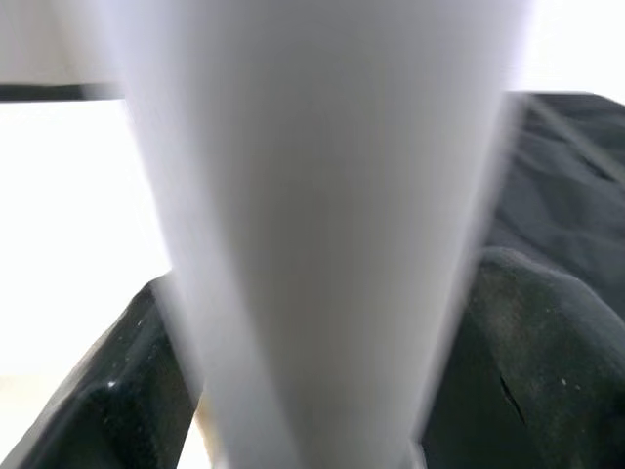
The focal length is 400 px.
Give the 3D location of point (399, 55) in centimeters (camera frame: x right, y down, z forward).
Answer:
(1.5, -2.9, 6.6)

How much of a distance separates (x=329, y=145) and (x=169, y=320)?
0.039m

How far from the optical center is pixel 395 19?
0.064 meters

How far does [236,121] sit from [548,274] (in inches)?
2.25

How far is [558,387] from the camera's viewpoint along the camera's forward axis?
0.198 ft

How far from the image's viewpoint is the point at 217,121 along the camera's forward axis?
2.51 inches

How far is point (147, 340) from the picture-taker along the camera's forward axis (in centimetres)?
6.1

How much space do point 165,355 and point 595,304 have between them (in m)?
0.069

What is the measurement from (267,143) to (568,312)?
0.053 metres

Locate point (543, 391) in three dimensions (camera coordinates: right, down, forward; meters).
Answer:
(0.037, 0.026, 0.063)

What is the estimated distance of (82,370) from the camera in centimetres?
5.7

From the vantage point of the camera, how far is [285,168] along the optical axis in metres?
0.056

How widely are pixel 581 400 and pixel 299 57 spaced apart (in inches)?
2.48

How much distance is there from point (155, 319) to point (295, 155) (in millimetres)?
35

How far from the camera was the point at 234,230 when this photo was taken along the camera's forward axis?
0.060m

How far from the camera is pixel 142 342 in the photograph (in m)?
0.060

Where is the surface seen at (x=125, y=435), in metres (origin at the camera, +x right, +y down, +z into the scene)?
(-0.027, 0.030, 0.057)

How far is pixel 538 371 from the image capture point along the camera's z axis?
0.208 ft
